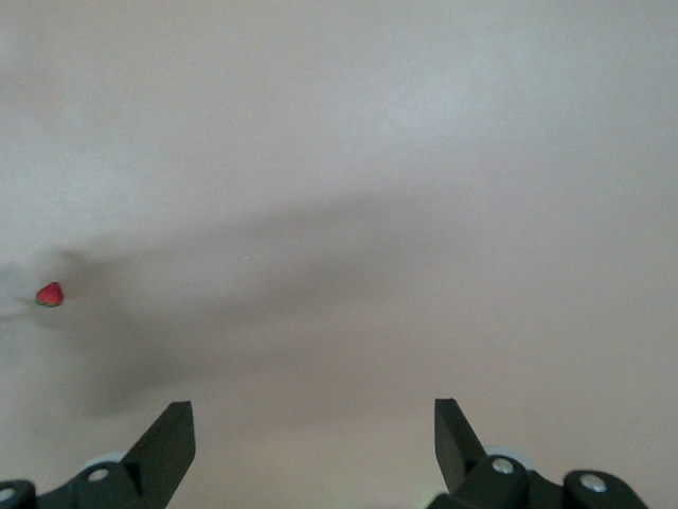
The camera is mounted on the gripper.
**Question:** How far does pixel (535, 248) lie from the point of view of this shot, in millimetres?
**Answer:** 546 mm

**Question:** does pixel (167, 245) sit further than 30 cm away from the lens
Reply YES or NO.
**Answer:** YES

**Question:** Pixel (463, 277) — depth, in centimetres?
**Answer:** 56.8 cm

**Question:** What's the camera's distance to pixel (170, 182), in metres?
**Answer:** 0.566 m

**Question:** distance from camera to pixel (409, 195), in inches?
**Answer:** 21.5 in

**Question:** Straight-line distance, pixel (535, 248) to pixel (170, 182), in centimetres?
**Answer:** 50.6 cm

